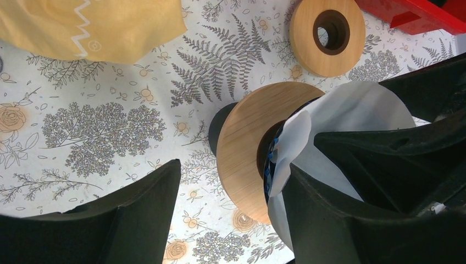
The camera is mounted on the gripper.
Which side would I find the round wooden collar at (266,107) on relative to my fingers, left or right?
Right
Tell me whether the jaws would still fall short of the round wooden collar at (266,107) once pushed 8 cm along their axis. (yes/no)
No
